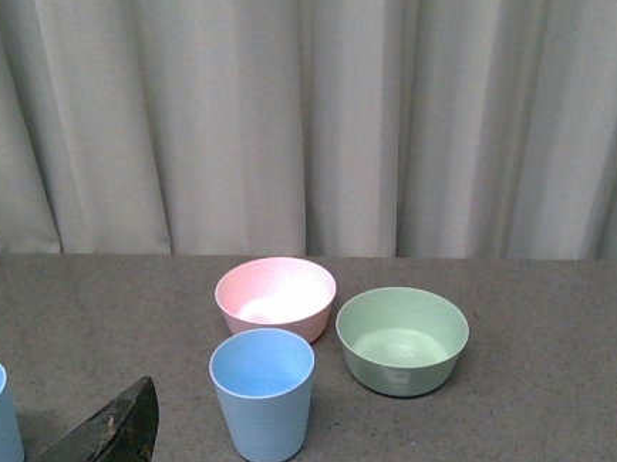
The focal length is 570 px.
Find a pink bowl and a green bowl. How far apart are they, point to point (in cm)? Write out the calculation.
Pink bowl: at (285, 293), depth ≈ 61.7 cm
Green bowl: at (403, 336), depth ≈ 56.2 cm
Offset in the image plane ≈ 12.8 cm
Depth offset = 61.7 - 56.2 = 5.5 cm
Straight-line distance = √(offset in the image plane² + depth offset²) = √(12.8² + 5.5²) = 13.9 cm
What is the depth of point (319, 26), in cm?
60.0
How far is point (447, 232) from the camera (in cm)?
71.8
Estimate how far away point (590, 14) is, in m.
0.583
